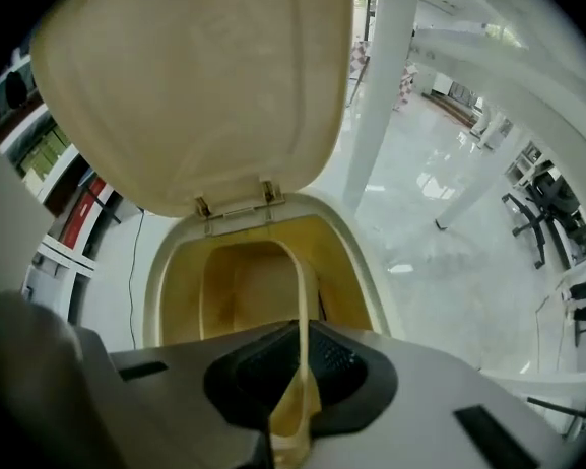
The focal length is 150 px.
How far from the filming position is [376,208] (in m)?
0.653

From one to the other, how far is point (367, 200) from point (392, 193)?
0.546ft

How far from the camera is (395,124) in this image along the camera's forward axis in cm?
117.2

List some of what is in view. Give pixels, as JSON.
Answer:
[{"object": "container", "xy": [244, 285]}, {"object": "raised lid", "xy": [196, 92]}]

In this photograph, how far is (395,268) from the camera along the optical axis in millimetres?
507

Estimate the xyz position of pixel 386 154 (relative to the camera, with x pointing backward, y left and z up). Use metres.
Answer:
(-0.881, -0.627, 0.555)

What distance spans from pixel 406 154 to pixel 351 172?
38.83 inches

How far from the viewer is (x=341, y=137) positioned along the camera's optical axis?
3.354 ft

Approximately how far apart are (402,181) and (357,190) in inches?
24.64

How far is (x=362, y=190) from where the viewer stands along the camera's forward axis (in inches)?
14.22

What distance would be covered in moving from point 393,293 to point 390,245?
20.0 cm

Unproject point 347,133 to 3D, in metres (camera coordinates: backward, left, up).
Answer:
(-1.050, -0.418, 0.804)

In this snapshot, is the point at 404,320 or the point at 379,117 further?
the point at 404,320

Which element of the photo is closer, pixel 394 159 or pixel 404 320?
pixel 404 320

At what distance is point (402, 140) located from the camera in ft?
3.257

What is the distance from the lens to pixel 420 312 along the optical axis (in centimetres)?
41.0

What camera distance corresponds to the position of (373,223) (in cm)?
61.3
